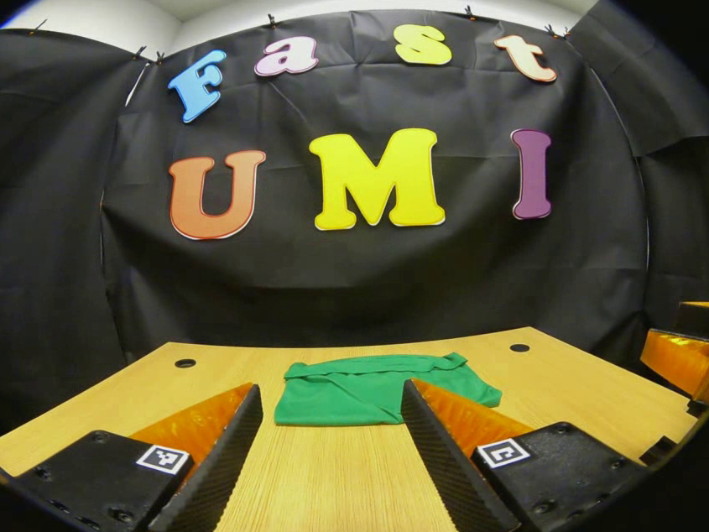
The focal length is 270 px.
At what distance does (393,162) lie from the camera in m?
0.646

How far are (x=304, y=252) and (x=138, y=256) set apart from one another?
1.764ft

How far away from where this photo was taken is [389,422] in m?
0.348

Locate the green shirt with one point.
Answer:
(376,390)

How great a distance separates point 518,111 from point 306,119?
27.13 inches

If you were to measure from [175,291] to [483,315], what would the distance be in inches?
35.71

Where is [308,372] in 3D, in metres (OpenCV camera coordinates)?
(-0.094, 0.257, 0.521)

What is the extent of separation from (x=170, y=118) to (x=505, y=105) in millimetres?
1075

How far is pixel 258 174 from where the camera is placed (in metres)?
0.638

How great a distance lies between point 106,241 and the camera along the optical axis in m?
0.578

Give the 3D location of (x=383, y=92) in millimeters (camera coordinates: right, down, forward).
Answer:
(92, -554, 611)

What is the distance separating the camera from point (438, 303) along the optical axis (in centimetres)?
70.5

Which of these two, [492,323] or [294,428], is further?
[492,323]

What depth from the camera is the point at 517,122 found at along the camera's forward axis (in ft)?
2.050

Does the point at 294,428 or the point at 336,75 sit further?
the point at 336,75

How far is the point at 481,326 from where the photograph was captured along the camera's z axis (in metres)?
0.721

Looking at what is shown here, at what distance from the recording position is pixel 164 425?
7.0 centimetres
